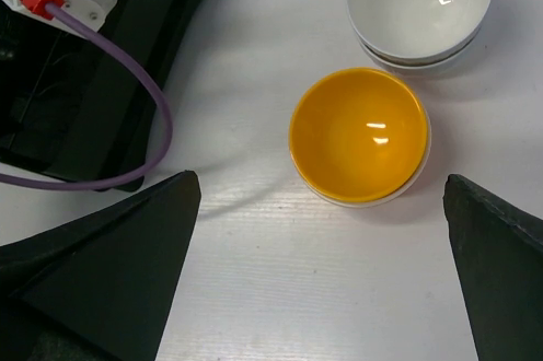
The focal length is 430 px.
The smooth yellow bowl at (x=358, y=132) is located twenty-three centimetres from the end effector's fingertips.
